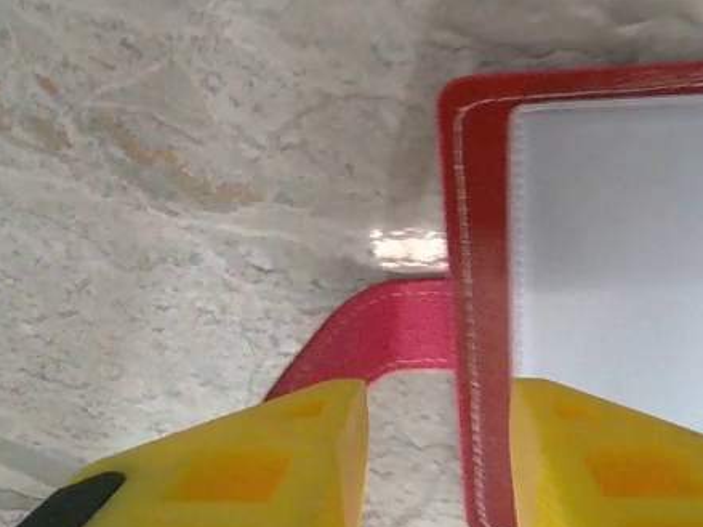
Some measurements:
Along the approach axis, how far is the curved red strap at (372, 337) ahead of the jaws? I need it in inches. Something like 1.2 inches.
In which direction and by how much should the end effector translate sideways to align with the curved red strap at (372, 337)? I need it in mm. Should be 13 millimeters left.
